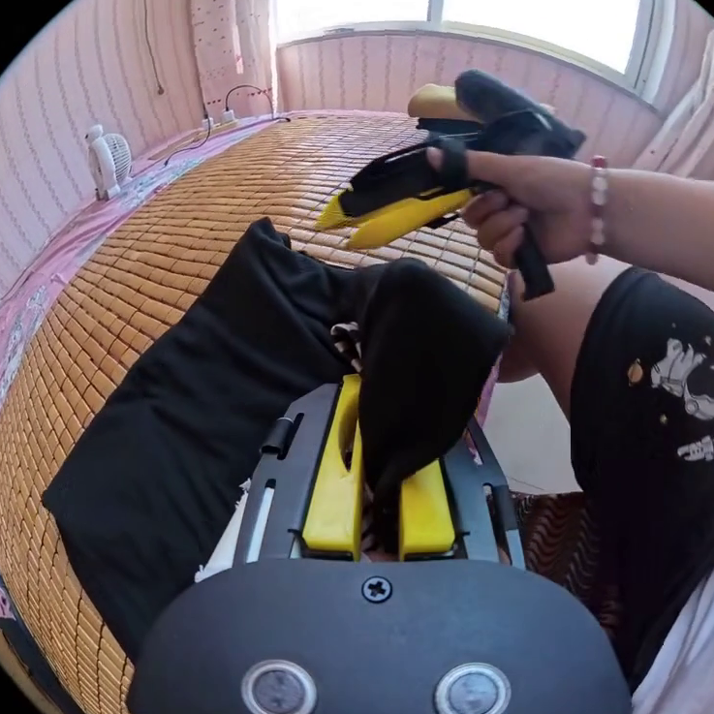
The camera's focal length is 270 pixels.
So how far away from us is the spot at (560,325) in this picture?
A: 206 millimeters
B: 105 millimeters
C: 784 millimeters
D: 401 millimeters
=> A: 206 millimeters
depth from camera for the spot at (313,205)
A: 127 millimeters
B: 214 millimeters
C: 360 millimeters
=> C: 360 millimeters
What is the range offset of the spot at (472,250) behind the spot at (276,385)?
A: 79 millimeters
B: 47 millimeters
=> A: 79 millimeters
